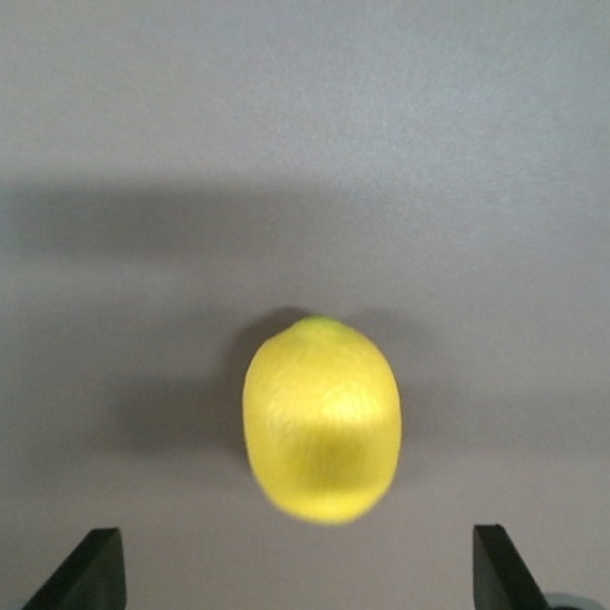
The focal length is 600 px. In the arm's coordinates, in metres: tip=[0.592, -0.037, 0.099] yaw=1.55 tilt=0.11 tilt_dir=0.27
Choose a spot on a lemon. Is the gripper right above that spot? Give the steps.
Lemon: pixel (321, 420)
Going straight down, the gripper lands at: (302, 470)
Offset right in the picture ≈ 0.007 m
Offset up in the picture ≈ 0.017 m
Picture right, in the arm's axes = (cos(yaw), sin(yaw)) = (cos(1.55), sin(1.55)) = (0.021, 1.000)
Picture up, in the arm's axes = (-sin(yaw), cos(yaw)) = (-1.000, 0.021)
Move = offset right * picture right + offset up * picture up = 0.007 * (0.021, 1.000) + 0.017 * (-1.000, 0.021) = (-0.017, 0.007) m
Goal = tip + move = (0.592, -0.037) + (-0.017, 0.007) = (0.575, -0.030) m
Length of the move = sqrt((-0.017)^2 + 0.007^2) = 0.018 m
Lined up (within 0.02 m)? 0.018 < 0.02, so yes
